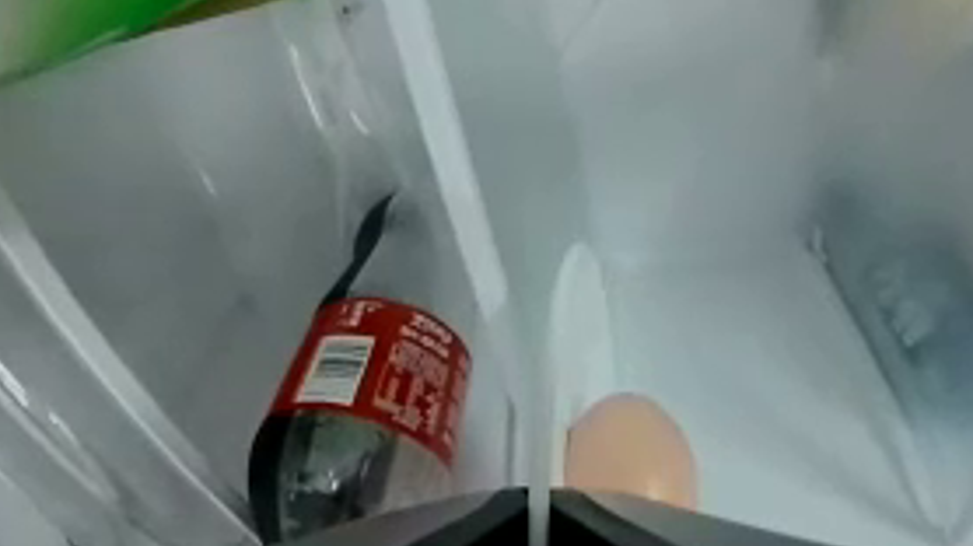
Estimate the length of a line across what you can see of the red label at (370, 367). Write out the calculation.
Real size ≈ 9.0 cm
Edges: (303, 346), (464, 397)
Size in the image = √((464 − 303)² + (397 − 346)²) = 169 px
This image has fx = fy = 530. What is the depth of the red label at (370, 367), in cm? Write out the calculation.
Distance = focal length × real size / size in the image = 530 × 9.0 / 169 = 28.2 cm
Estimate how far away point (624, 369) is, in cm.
36.9
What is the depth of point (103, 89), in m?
0.31
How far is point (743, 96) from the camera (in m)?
0.38
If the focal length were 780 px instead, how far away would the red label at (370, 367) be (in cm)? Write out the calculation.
Distance = focal length × real size / size in the image = 780 × 9.0 / 169 = 41.5 cm
